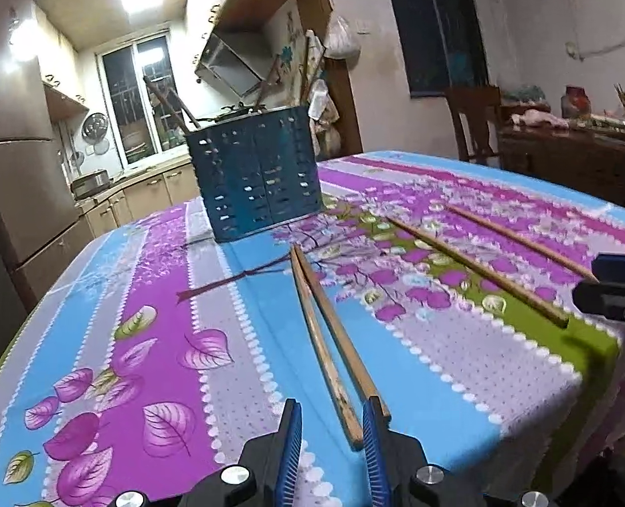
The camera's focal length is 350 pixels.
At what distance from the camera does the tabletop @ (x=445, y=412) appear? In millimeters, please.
137 mm
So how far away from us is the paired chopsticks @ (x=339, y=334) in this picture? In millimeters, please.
201 mm
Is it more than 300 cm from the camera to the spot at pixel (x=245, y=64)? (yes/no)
No
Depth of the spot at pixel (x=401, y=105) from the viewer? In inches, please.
68.1 in
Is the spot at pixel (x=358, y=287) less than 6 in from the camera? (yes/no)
No
